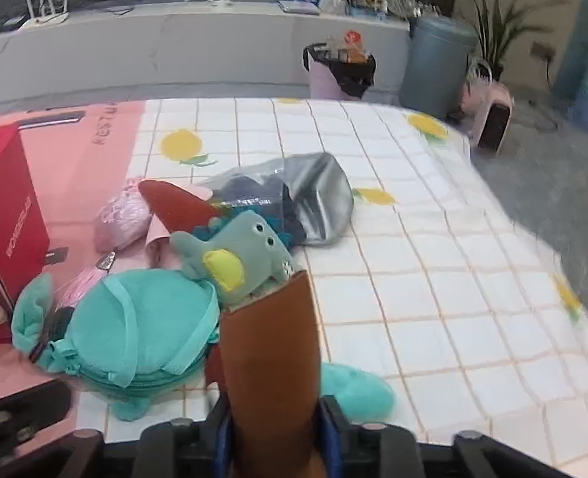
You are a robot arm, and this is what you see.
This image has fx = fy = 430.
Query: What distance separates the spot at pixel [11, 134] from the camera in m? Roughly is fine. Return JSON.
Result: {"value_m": 0.26}
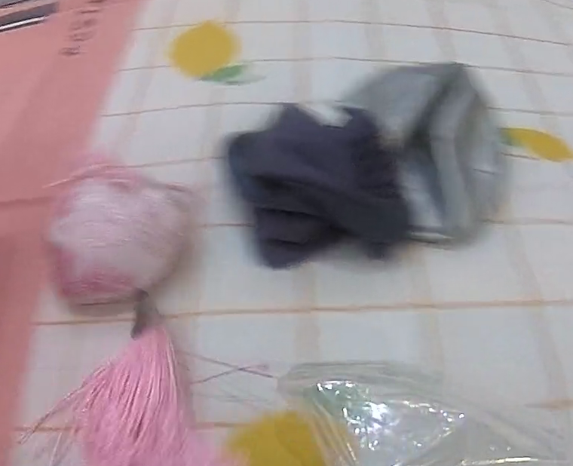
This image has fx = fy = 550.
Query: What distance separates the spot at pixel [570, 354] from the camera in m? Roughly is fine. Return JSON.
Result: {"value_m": 0.21}
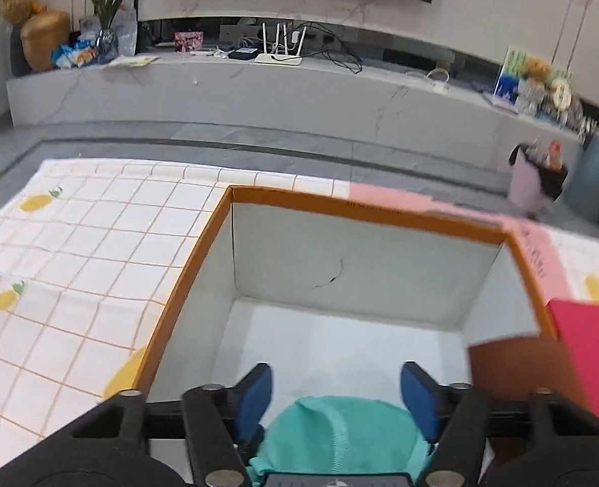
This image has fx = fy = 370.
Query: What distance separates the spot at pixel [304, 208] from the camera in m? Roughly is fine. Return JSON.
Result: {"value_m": 0.26}
